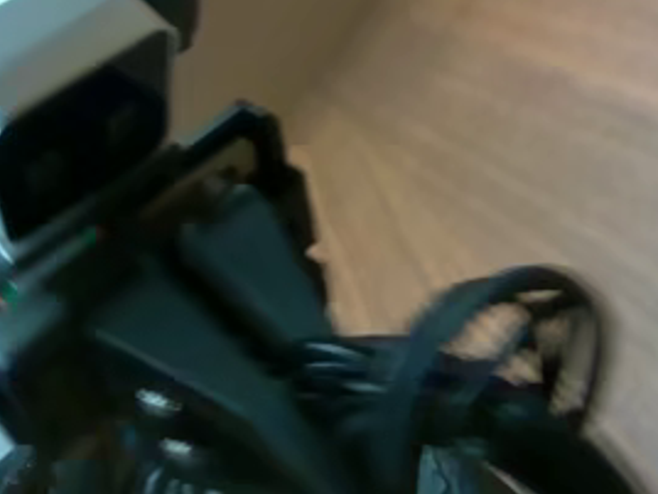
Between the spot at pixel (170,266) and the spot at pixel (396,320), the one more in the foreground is the spot at pixel (170,266).
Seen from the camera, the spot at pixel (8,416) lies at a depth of 18 centimeters.
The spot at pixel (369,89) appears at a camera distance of 78 centimeters.
